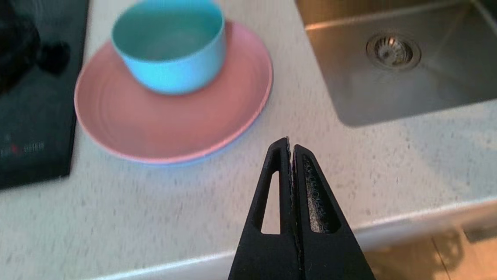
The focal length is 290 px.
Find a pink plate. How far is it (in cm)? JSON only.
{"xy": [132, 127], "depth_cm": 28.2}
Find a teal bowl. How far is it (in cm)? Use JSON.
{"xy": [169, 43], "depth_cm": 32.9}
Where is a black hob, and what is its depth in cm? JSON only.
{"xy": [19, 113], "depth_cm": 32.3}
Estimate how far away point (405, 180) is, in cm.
26.0
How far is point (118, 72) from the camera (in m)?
0.308
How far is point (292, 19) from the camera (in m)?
0.350
